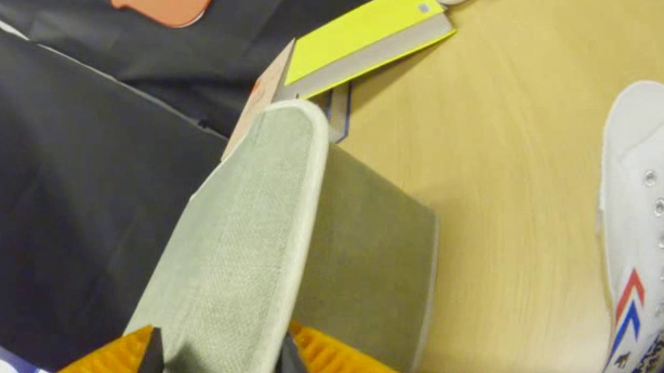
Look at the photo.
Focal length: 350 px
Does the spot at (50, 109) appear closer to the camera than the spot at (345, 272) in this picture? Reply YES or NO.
NO
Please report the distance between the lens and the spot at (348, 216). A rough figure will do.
approx. 206 millimetres
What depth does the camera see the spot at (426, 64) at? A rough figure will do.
approx. 471 millimetres
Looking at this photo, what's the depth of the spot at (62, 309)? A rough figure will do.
approx. 697 millimetres
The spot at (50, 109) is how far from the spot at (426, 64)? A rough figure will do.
approx. 1060 millimetres
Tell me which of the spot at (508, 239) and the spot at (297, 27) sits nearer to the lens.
the spot at (508, 239)
